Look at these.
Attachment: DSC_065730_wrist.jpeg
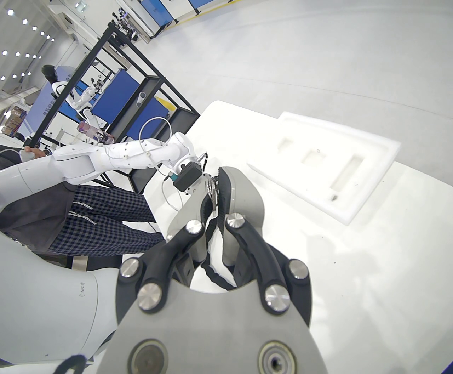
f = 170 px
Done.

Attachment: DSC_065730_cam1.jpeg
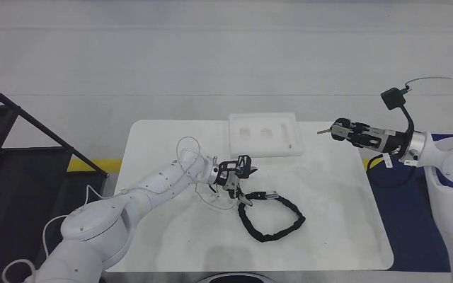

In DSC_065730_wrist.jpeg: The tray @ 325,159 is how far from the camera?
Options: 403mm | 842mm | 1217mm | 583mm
403mm

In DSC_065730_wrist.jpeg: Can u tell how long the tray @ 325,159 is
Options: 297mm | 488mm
297mm

